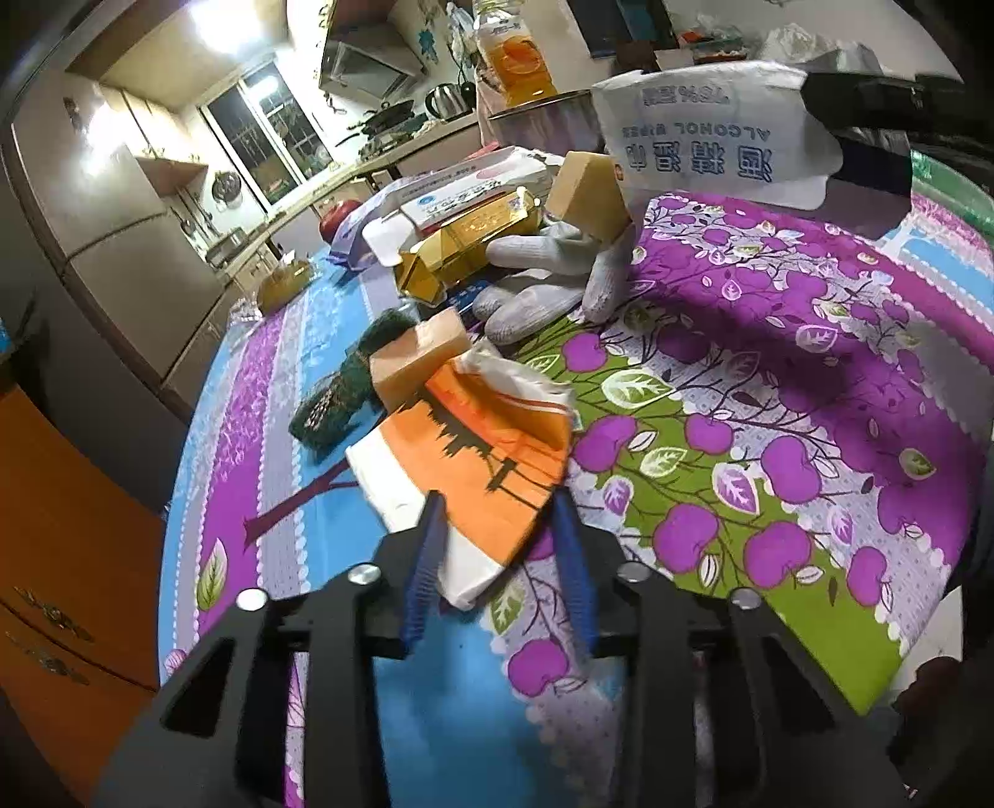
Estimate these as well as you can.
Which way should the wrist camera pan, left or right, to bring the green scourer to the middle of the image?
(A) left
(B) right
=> A
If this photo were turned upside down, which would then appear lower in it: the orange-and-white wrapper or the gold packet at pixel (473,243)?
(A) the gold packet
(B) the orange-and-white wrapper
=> A
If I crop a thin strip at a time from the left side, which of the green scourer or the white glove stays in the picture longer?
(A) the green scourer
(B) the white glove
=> B
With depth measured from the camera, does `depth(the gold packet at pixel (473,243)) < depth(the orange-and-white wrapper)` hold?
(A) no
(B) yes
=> A
